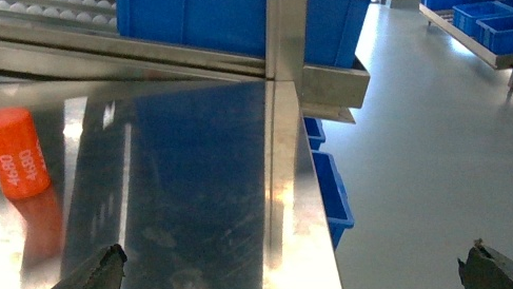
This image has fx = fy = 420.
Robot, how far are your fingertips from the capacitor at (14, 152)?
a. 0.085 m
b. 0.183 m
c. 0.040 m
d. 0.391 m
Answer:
d
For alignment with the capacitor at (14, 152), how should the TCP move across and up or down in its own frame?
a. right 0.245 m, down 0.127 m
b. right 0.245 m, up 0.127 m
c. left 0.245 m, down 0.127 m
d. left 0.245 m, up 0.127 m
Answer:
c
